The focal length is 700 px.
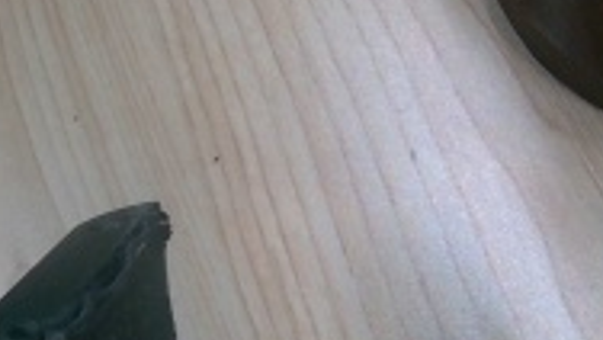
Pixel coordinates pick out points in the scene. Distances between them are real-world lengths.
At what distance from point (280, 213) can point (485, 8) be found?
0.075 metres

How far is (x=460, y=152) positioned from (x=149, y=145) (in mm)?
75

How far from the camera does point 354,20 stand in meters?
0.182

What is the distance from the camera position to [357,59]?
17.7 cm

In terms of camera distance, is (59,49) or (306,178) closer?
(306,178)

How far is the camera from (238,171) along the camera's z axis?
168 mm

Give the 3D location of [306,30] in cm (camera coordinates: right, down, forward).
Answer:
(0.2, -3.6, 18.2)

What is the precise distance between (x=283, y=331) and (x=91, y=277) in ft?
0.259

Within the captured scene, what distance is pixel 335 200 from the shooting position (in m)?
0.162

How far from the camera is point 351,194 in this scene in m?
0.162

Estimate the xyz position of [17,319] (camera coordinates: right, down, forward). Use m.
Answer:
(-0.027, 0.015, 0.069)

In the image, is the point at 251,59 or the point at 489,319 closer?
the point at 489,319

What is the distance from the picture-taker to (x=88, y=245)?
0.286 feet

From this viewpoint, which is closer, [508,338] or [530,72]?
[508,338]

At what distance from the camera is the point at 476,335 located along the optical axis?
145 mm

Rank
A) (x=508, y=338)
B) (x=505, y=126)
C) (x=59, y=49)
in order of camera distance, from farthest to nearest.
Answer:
(x=59, y=49), (x=505, y=126), (x=508, y=338)

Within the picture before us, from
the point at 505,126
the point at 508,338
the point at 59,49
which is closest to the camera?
the point at 508,338

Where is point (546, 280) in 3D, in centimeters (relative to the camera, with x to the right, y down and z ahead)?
(5.4, 2.4, 14.8)

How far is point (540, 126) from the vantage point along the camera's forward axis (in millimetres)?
163

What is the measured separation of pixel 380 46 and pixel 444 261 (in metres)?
0.058

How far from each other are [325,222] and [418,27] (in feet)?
0.189

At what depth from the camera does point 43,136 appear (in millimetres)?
178
